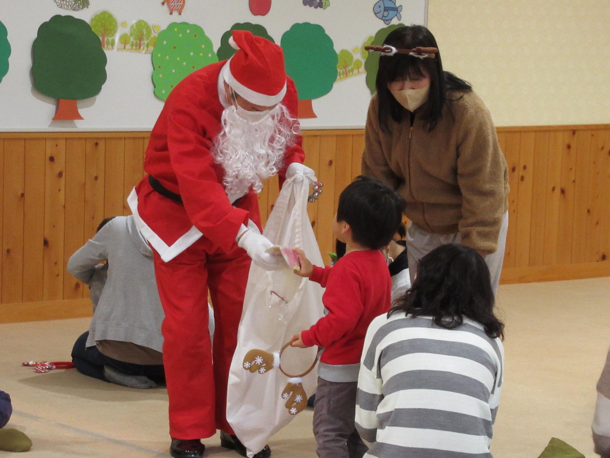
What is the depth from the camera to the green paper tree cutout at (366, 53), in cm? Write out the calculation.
Opposite edges: (371, 35), (362, 58)
Actual span across the view ≈ 13.9 cm
Span in the image = sqrt((371 - 362)^2 + (58 - 35)^2) = 25 px
Focal length ≈ 1730 px
Depth = focal length * actual span / span in the image = 1730 * 13.9 / 25 = 961.9 cm
